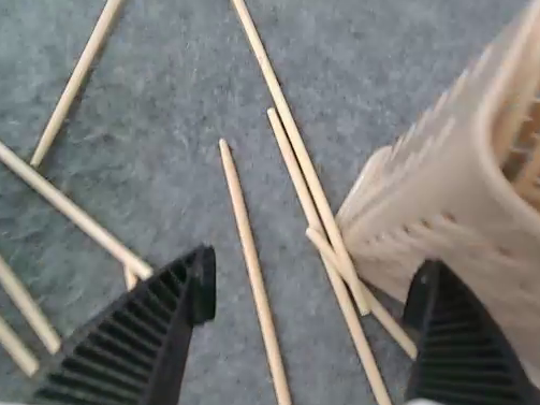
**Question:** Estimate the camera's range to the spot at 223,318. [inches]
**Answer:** 9.4

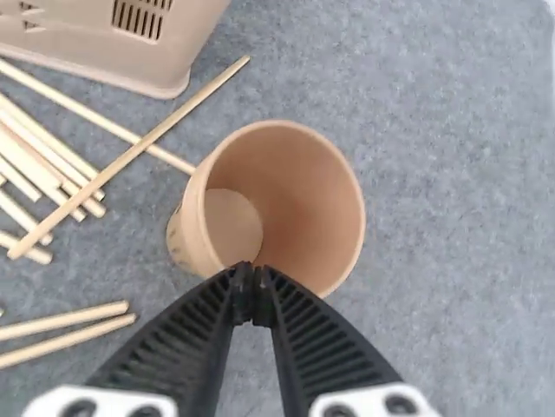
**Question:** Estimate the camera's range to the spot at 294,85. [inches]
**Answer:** 12.0

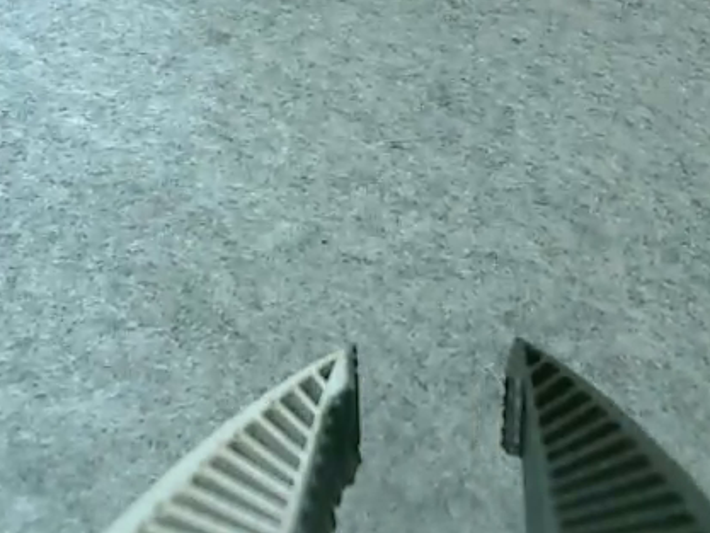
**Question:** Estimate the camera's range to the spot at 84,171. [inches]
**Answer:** 10.2

